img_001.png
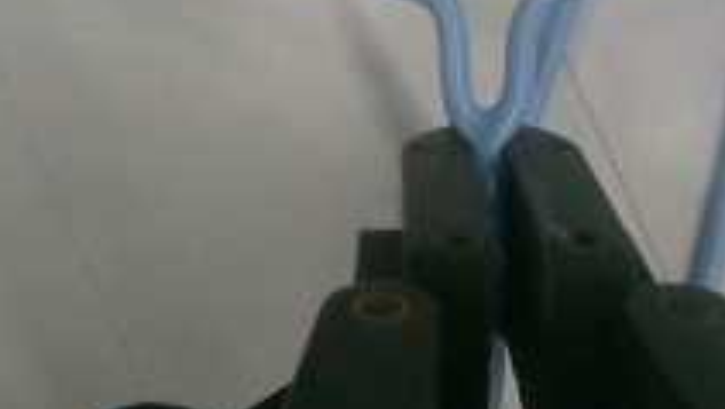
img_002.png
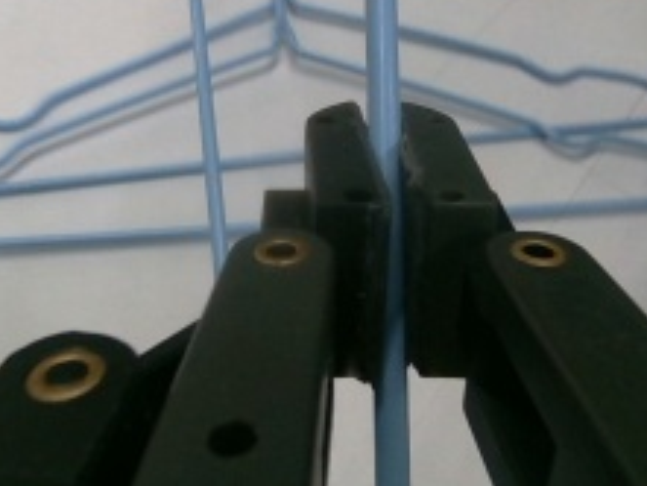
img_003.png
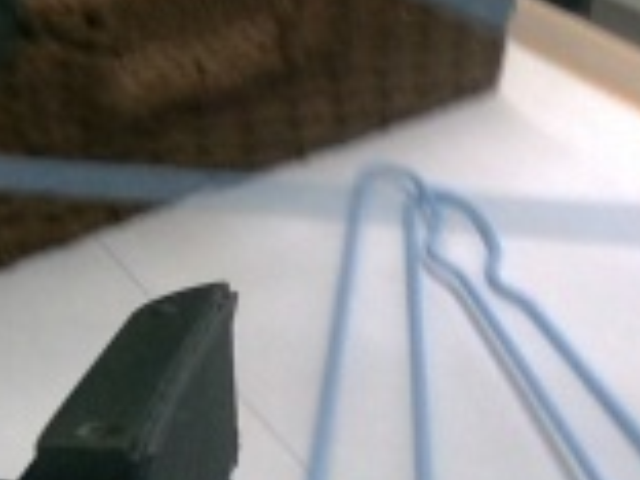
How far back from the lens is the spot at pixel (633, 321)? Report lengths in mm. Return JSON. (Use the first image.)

{"estimate_mm": 66}

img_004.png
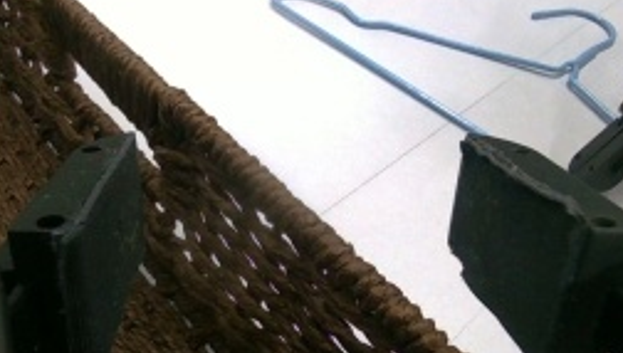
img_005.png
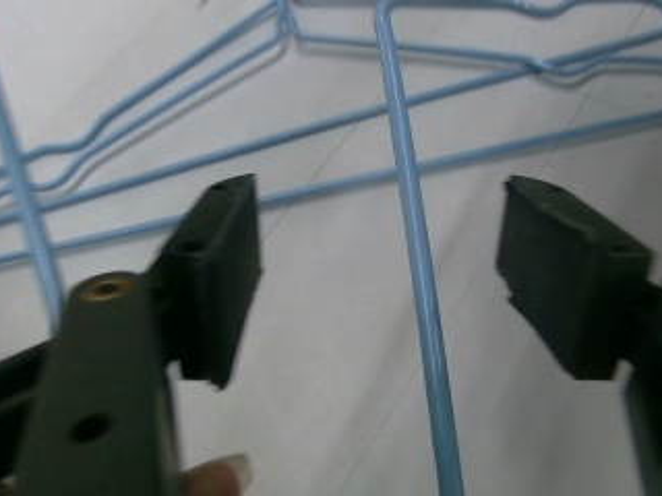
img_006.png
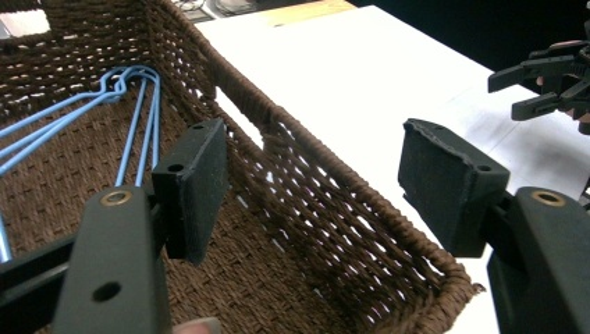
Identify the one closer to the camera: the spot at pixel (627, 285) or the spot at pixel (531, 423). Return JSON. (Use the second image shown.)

{"estimate": "spot at pixel (531, 423)"}

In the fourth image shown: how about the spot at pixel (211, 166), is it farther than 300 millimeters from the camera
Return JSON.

{"estimate": false}

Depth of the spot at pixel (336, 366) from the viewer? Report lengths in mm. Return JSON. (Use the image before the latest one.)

{"estimate_mm": 187}

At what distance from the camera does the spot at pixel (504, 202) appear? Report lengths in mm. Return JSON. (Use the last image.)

{"estimate_mm": 82}

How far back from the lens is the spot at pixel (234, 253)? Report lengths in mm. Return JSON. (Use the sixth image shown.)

{"estimate_mm": 243}

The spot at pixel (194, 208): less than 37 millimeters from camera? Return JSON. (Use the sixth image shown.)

{"estimate": false}

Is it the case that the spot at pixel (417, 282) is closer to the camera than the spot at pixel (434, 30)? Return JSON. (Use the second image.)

{"estimate": true}

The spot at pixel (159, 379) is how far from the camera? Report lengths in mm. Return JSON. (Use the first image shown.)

{"estimate_mm": 135}

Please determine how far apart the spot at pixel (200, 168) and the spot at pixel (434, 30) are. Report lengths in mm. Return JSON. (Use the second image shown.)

{"estimate_mm": 158}

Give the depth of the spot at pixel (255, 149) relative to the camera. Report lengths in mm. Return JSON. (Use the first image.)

{"estimate_mm": 132}

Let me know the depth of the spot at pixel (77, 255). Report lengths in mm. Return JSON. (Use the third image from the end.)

{"estimate_mm": 75}

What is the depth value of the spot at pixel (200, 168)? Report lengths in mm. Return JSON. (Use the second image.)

{"estimate_mm": 284}

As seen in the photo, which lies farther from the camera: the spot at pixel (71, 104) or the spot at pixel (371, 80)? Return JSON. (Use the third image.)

{"estimate": "spot at pixel (371, 80)"}

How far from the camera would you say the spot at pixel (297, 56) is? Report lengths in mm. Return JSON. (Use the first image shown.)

{"estimate_mm": 131}

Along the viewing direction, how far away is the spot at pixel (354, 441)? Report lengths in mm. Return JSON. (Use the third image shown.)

{"estimate_mm": 319}

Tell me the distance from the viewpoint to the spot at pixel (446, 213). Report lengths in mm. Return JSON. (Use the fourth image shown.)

{"estimate_mm": 305}

